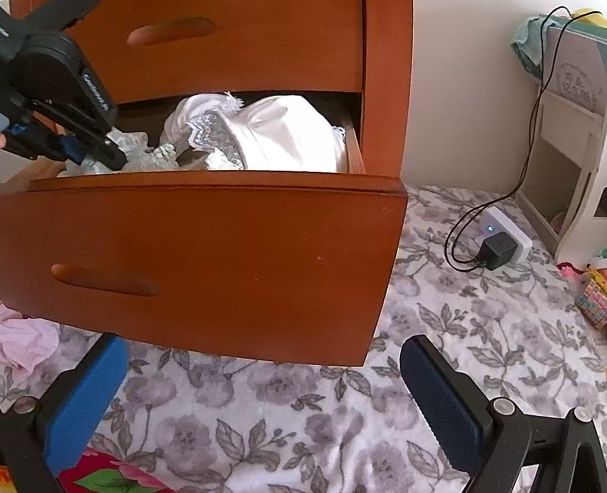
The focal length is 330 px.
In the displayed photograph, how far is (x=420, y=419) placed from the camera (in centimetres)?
30.7

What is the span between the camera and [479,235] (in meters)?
0.563

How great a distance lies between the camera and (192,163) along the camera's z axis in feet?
0.655

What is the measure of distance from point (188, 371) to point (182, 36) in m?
0.370

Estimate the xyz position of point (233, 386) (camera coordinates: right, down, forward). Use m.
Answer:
(-0.075, 0.158, 0.339)

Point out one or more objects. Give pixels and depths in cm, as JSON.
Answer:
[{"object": "brown wooden nightstand", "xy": [384, 23], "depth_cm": 24.4}, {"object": "plugged-in charger", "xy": [498, 245], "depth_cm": 48.4}, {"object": "pink garment", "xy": [15, 338], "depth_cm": 28.9}, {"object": "flowered sheet", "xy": [381, 388], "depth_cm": 34.1}]

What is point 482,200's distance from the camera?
2.176 ft

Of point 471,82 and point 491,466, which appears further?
point 471,82

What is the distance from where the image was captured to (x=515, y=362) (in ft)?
1.153

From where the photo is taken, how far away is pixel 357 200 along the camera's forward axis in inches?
5.82

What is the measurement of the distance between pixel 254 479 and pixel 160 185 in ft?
0.907

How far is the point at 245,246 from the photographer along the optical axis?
16.8 centimetres

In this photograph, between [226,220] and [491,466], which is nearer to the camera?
[491,466]

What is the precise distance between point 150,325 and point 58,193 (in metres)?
0.118

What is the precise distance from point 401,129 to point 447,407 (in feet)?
0.958

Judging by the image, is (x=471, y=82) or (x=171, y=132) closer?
(x=171, y=132)

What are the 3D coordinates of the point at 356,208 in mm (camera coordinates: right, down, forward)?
(25, -17, 151)

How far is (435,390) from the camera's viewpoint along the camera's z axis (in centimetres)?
8.2
